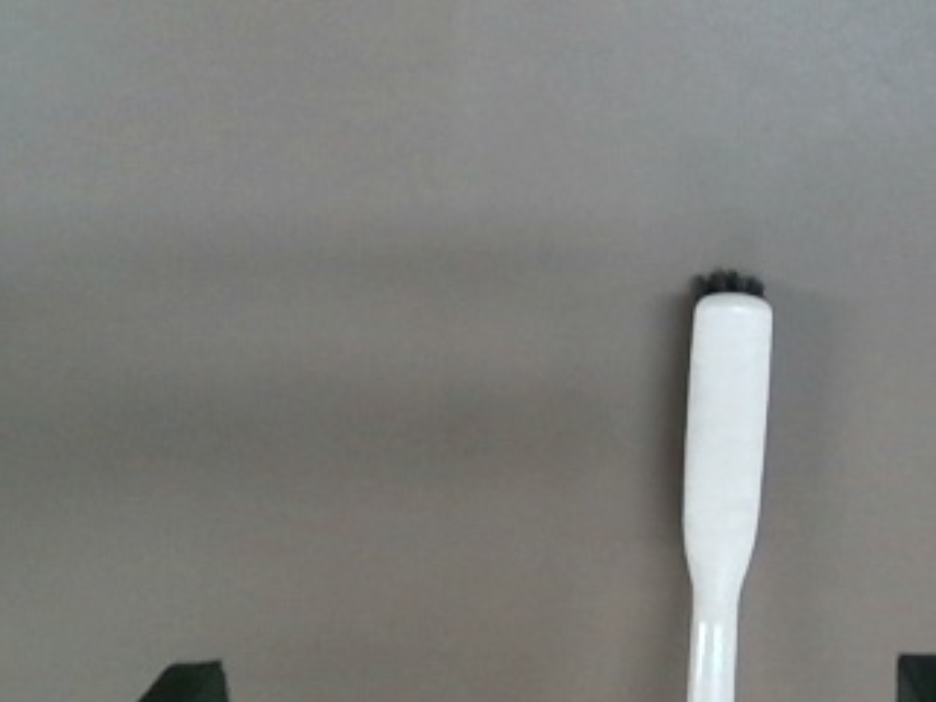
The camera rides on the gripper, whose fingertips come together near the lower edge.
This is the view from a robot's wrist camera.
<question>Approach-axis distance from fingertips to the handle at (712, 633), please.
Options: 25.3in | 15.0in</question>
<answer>15.0in</answer>
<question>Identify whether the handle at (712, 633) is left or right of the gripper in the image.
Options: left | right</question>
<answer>right</answer>
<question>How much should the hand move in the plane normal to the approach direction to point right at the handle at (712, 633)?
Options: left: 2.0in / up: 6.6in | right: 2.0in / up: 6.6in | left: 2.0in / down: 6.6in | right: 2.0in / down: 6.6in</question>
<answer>right: 2.0in / down: 6.6in</answer>
